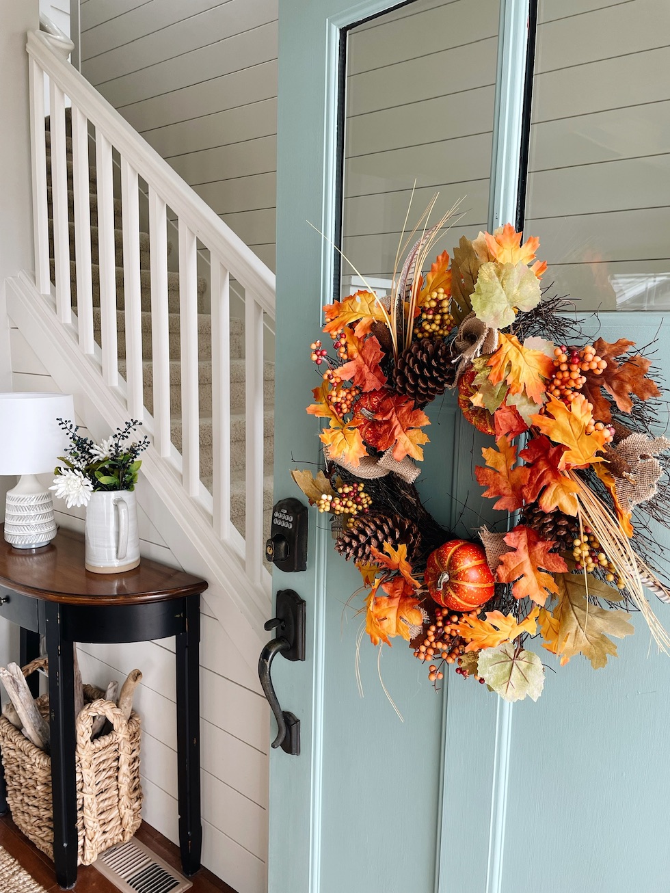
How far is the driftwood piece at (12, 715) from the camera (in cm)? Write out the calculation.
Endpoints: (6, 702), (19, 730)
Real size: about 9.2 cm
Size in pixels = sqrt((19 - 6)^2 + (730 - 702)^2) = 31 px
Focal length: about 680 px
Distance = focal length * real size / size in pixels = 680 * 9.2 / 31 = 201.8 cm
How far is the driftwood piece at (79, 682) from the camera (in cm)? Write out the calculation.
Endpoints: (75, 648), (77, 718)
Real size: about 21.2 cm
Size in pixels = sqrt((77 - 75)^2 + (718 - 648)^2) = 70 px
Distance = focal length * real size / size in pixels = 680 * 21.2 / 70 = 205.9 cm
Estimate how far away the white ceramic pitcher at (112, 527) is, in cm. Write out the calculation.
Endpoints: (112, 491), (112, 573)
Real size: about 21.5 cm
Size in pixels = 573 - 491 = 82 px
Distance = focal length * real size / size in pixels = 680 * 21.5 / 82 = 178.3 cm
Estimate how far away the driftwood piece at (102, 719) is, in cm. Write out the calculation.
Endpoints: (116, 681), (93, 738)
Real size: about 18.4 cm
Size in pixels = sqrt((116 - 93)^2 + (738 - 681)^2) = 61 px
Distance = focal length * real size / size in pixels = 680 * 18.4 / 61 = 205.1 cm
